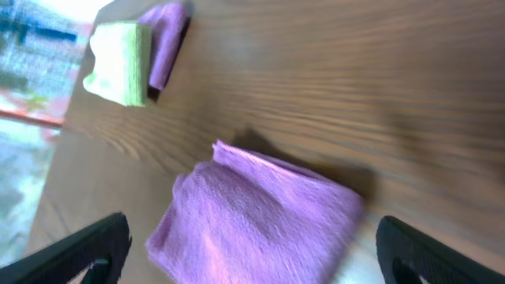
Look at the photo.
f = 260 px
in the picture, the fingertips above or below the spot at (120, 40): Below.
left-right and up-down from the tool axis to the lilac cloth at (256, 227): 4 mm to the right, 56 mm down.
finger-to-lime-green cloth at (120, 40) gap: 360 mm.
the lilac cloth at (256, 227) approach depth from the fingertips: 63 mm.
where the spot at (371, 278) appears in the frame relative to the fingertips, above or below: Below.
